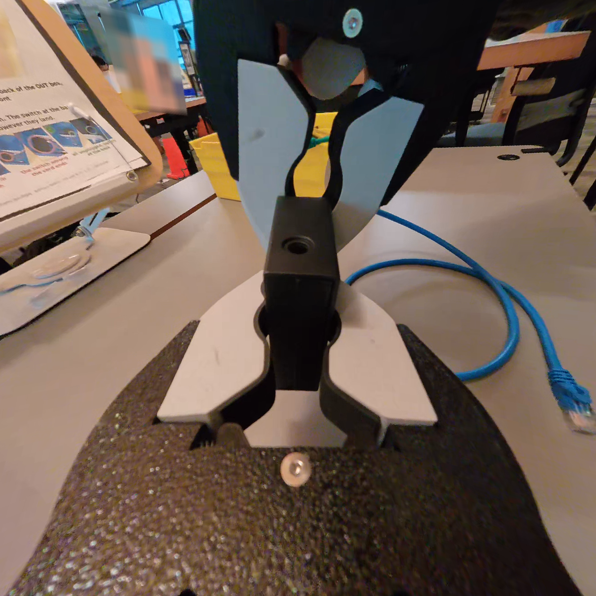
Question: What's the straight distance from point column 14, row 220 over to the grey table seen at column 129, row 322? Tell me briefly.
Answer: It comes to 133 millimeters.

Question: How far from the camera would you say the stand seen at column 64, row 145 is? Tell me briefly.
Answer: It's roughly 280 millimeters from the lens.

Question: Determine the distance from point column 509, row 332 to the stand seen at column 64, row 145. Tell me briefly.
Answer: Roughly 479 millimeters in a straight line.

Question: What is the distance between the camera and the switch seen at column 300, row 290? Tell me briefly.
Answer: The switch seen at column 300, row 290 sits about 82 millimeters away.

